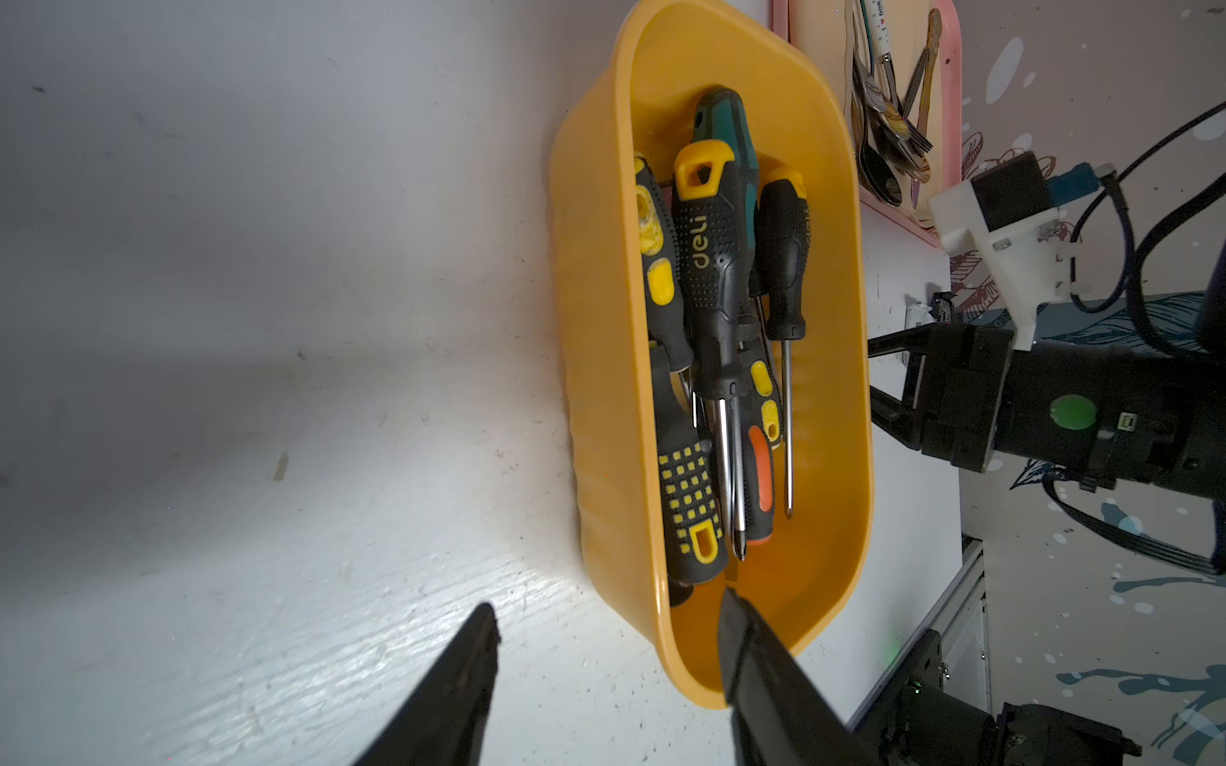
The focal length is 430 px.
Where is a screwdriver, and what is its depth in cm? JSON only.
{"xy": [709, 189], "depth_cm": 16.2}
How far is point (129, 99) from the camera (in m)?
0.110
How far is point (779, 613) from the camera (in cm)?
20.2
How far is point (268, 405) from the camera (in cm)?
12.6
